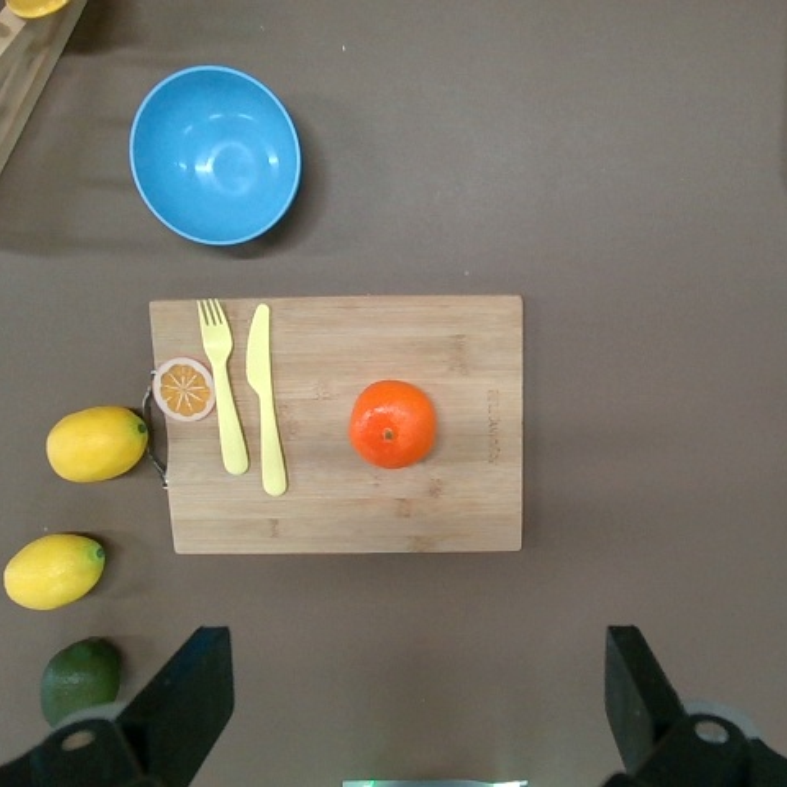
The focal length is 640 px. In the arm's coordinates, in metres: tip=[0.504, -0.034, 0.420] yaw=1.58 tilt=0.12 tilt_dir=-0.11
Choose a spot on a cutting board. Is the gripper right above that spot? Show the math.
Cutting board: at (453, 345)
Going straight down, the gripper lands at: (456, 373)
Error right in the picture ≈ -0.002 m
Error up in the picture ≈ 0.025 m
Picture right, in the arm's axes = (cos(yaw), sin(yaw)) = (cos(1.58), sin(1.58)) = (-0.009, 1.000)
Picture up, in the arm's axes = (-sin(yaw), cos(yaw)) = (-1.000, -0.009)
Move = error right × picture right + error up × picture up = -0.002 × (-0.009, 1.000) + 0.025 × (-1.000, -0.009) = (-0.025, -0.002) m
New position = tip + move = (0.504, -0.034) + (-0.025, -0.002) = (0.479, -0.036) m
Distance to move = √((-0.025)² + (-0.002)²) = 0.025 m
Lined up (within 0.02 m)? 0.025 ≥ 0.02, so no
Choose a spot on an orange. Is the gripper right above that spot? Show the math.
Orange: at (392, 418)
Going straight down, the gripper lands at: (456, 373)
Error right in the picture ≈ -0.051 m
Error up in the picture ≈ -0.028 m
Picture right, in the arm's axes = (cos(yaw), sin(yaw)) = (cos(1.58), sin(1.58)) = (-0.009, 1.000)
Picture up, in the arm's axes = (-sin(yaw), cos(yaw)) = (-1.000, -0.009)
Move = error right × picture right + error up × picture up = -0.051 × (-0.009, 1.000) + (-0.028) × (-1.000, -0.009) = (0.028, -0.051) m
New position = tip + move = (0.504, -0.034) + (0.028, -0.051) = (0.532, -0.085) m
Distance to move = √(0.028² + (-0.051)²) = 0.058 m
Lined up (within 0.02 m)? 0.058 ≥ 0.02, so no
